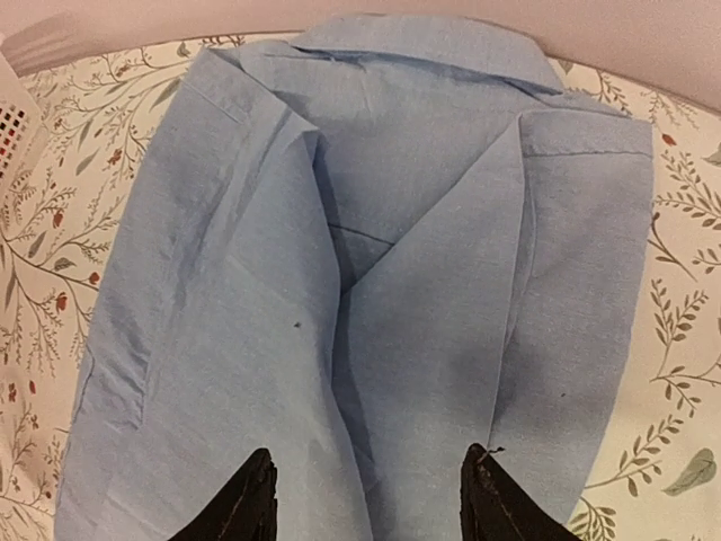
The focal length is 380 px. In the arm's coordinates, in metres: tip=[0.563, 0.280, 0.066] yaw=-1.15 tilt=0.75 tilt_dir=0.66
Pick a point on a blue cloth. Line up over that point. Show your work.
Blue cloth: pixel (376, 264)
Where the gripper would land: (398, 433)
Error right in the picture ≈ -0.007 m
Error up in the picture ≈ 0.073 m
Picture right, in the arm's axes = (cos(yaw), sin(yaw)) = (cos(-1.15), sin(-1.15)) = (0.408, -0.913)
Picture up, in the arm's axes = (-sin(yaw), cos(yaw)) = (0.913, 0.408)
Move = error right × picture right + error up × picture up = -0.007 × (0.408, -0.913) + 0.073 × (0.913, 0.408) = (0.064, 0.036) m
Target = tip + move = (0.563, 0.280) + (0.064, 0.036) = (0.627, 0.316) m
Distance to move = √(0.064² + 0.036²) = 0.073 m
Lined up before moving (within 0.02 m)? 0.073 ≥ 0.02, so no
